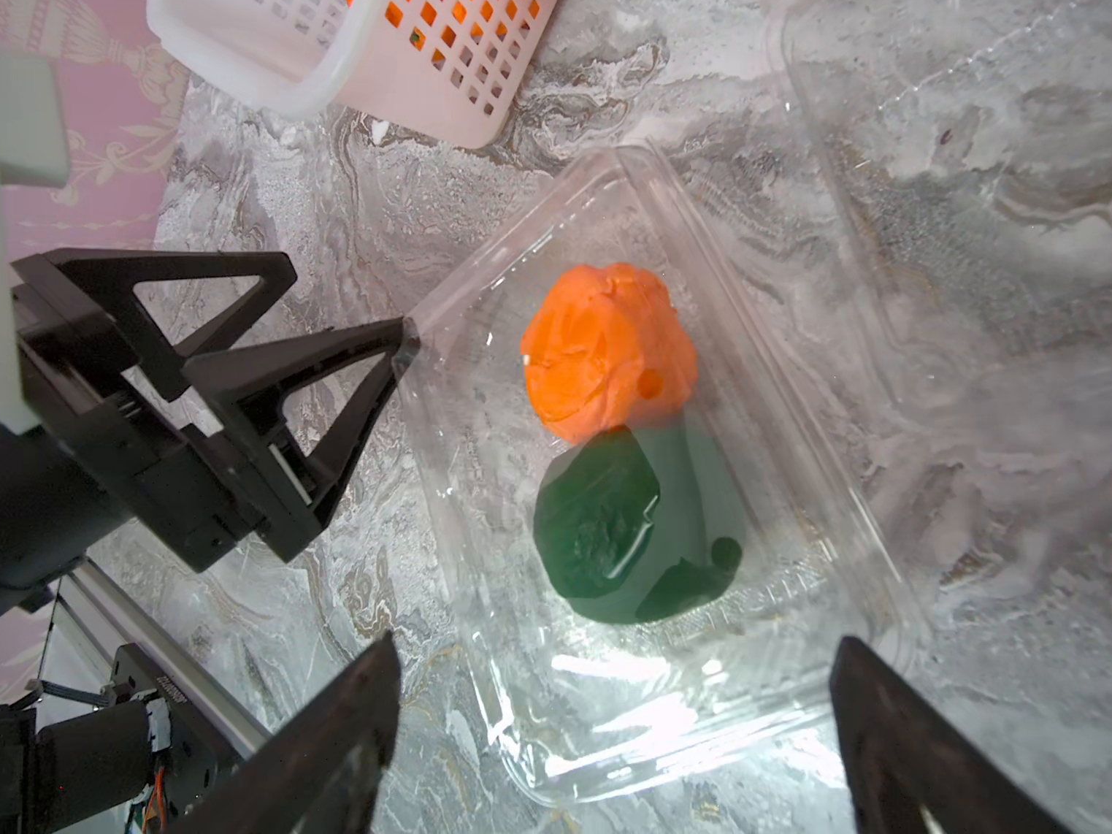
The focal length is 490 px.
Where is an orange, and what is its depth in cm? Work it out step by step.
Location: (604, 345)
Edge pixels: (579, 266), (626, 423)
Size in the image = √((626 − 579)² + (423 − 266)²) = 164 px
True size ≈ 5.6 cm
Depth = focal length × true size ÷ size in the image = 490 × 5.6 ÷ 164 = 16.7 cm
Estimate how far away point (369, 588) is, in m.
0.294
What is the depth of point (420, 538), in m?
0.279
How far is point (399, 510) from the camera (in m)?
0.290
